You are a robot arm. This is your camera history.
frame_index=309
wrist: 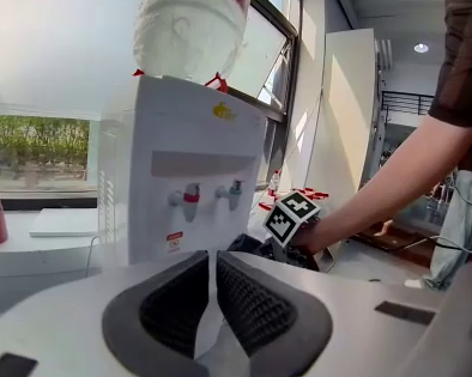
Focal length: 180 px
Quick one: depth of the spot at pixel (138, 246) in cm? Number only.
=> 24.8
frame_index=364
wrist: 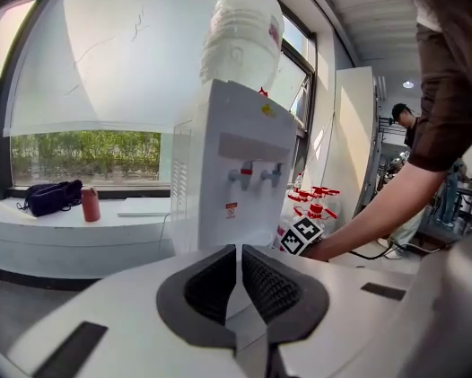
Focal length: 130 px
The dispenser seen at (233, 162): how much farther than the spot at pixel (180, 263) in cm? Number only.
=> 21.3
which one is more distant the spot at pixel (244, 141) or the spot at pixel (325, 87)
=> spot at pixel (325, 87)
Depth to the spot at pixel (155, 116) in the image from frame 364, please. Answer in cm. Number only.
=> 67.3
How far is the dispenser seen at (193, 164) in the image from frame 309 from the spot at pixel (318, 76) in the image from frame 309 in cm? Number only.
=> 156.5
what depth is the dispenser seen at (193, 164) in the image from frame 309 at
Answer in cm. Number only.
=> 28.5
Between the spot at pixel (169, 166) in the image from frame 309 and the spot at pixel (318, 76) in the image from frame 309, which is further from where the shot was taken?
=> spot at pixel (318, 76) in the image from frame 309
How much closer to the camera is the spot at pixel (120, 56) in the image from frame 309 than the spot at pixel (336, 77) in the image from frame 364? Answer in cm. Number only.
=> 42.4
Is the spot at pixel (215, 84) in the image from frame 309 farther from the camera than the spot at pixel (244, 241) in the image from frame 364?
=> no
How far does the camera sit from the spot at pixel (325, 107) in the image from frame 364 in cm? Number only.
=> 118.8
